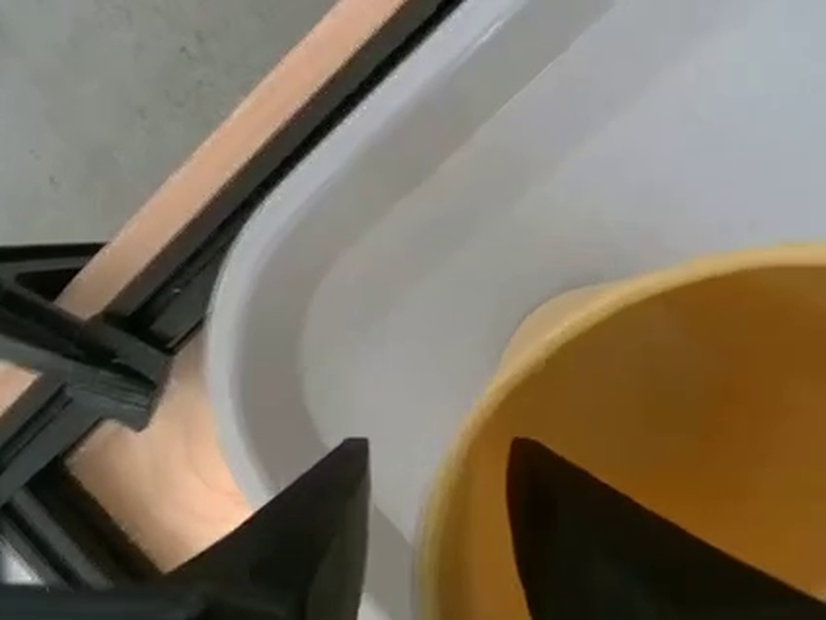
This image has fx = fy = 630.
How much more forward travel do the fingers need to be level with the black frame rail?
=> About 72 millimetres.
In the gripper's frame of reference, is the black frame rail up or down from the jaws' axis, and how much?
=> Down 52 millimetres.
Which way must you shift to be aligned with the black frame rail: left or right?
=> Left.
